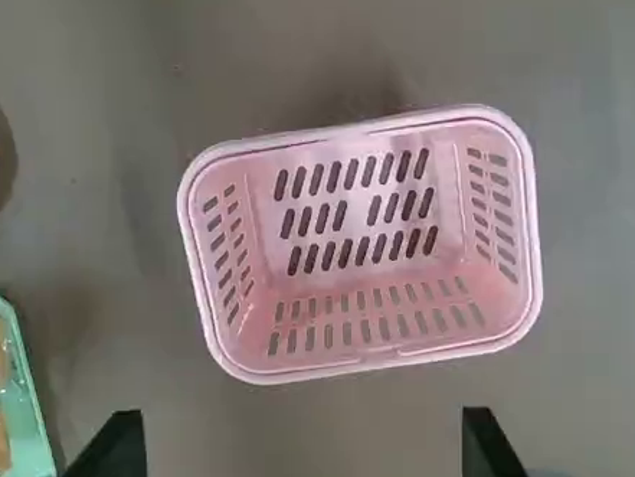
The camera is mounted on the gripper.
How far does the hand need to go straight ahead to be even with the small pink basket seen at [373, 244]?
43.7 centimetres

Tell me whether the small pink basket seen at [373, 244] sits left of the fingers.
No

